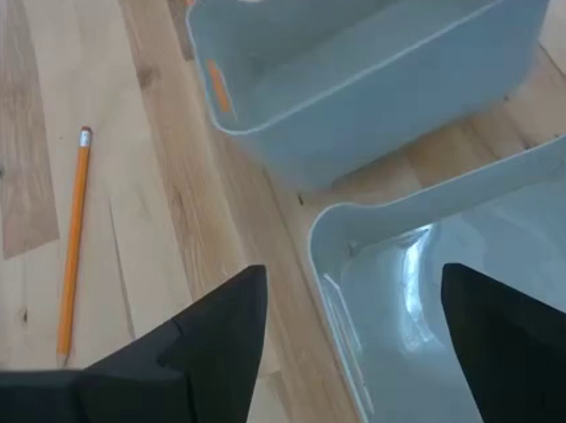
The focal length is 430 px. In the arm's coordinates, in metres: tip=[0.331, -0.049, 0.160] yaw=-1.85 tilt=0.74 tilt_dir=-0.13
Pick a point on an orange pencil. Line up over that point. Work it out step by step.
Orange pencil: at (69, 276)
Spot straight below the gripper: (366, 336)
Gap right in the image ≈ -0.210 m
Gap up in the image ≈ 0.042 m
Image right, in the arm's axes = (cos(yaw), sin(yaw)) = (cos(-1.85), sin(-1.85)) = (-0.276, -0.961)
Image up, in the arm's axes = (-sin(yaw), cos(yaw)) = (0.961, -0.276)
Move = gap right × image right + gap up × image up = -0.210 × (-0.276, -0.961) + 0.042 × (0.961, -0.276) = (0.098, 0.190) m
Goal = tip + move = (0.331, -0.049) + (0.098, 0.190) = (0.429, 0.141) m
Distance to move = √(0.098² + 0.190²) = 0.214 m
Lined up already (within 0.02 m)? 0.214 ≥ 0.02, so no
